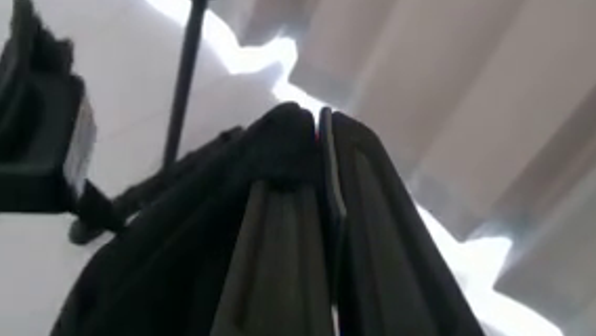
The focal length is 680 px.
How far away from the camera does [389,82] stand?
131.3 cm

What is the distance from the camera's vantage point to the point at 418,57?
4.076 ft

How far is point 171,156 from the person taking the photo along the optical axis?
3.852 feet

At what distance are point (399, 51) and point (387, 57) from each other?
0.110 feet

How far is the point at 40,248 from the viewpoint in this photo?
111.1 centimetres

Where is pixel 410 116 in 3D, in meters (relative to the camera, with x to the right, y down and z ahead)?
(0.211, -0.099, 1.308)

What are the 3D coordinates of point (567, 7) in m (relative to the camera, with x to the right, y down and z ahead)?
(0.396, -0.237, 1.014)

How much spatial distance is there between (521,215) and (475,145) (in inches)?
5.80

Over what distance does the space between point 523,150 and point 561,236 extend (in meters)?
0.160

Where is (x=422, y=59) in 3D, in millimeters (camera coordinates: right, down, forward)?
(224, -197, 1240)

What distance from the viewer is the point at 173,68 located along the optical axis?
4.661 feet

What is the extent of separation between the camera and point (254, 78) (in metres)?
1.456

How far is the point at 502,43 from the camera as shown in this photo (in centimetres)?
112.0

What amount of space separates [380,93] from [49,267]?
0.693 meters

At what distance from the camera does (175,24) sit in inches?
58.82

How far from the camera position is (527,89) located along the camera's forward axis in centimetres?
112.6

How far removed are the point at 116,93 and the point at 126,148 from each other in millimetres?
137
